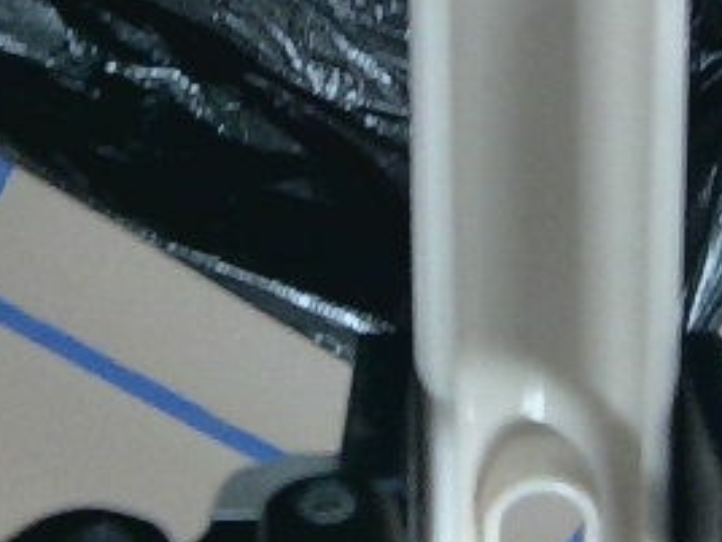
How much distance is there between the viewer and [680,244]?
144 mm

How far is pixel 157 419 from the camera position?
0.43m

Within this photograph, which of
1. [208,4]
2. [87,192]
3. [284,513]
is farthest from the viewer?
[87,192]

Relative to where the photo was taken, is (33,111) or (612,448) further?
(33,111)

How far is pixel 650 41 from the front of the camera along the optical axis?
138mm

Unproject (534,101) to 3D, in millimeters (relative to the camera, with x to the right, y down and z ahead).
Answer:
(20, -20, 142)

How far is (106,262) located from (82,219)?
0.02 meters

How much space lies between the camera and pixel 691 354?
145mm

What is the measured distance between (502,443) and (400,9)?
0.659 ft

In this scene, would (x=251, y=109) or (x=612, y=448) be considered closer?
(x=612, y=448)

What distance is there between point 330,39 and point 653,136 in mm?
205

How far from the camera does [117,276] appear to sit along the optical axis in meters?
0.41

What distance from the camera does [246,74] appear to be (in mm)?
342

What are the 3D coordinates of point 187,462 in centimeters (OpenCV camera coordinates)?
(-5.8, 6.4, 43.6)

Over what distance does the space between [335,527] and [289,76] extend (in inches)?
9.66

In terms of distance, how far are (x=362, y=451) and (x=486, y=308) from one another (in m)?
0.03

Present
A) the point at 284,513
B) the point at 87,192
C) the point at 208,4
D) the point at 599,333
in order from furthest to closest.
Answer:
the point at 87,192 > the point at 208,4 > the point at 599,333 > the point at 284,513

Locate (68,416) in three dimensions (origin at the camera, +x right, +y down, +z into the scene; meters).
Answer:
(-0.098, 0.048, 0.435)

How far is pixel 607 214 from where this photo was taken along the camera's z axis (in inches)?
5.65

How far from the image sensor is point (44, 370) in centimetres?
42.9

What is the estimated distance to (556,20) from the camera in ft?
0.46

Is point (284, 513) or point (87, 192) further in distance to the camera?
point (87, 192)

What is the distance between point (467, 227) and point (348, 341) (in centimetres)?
22.6
